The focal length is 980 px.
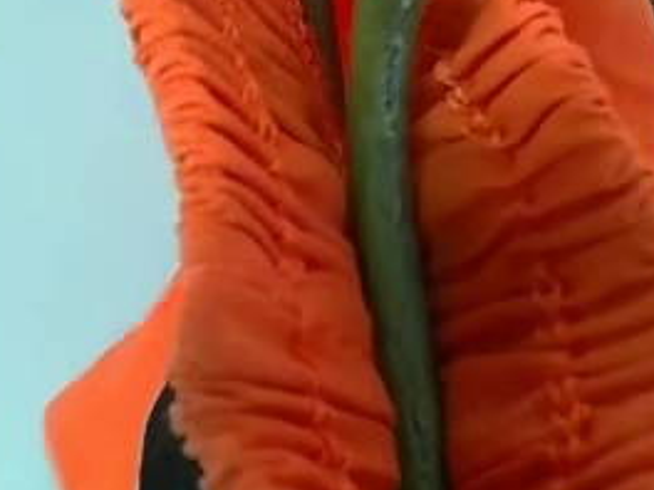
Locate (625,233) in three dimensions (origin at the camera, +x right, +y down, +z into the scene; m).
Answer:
(0.025, -0.001, 0.082)

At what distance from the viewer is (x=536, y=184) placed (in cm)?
7.8

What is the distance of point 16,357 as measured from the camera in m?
0.377

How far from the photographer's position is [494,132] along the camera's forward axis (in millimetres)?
76

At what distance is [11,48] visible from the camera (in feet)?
1.552

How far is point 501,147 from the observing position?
0.250ft

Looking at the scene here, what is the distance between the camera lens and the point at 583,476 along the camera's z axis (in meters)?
0.088

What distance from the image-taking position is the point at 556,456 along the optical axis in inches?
3.46

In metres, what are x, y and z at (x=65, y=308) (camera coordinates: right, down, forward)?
(-0.103, 0.025, 0.383)

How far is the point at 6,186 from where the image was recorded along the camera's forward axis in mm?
424

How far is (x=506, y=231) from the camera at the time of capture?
0.080m
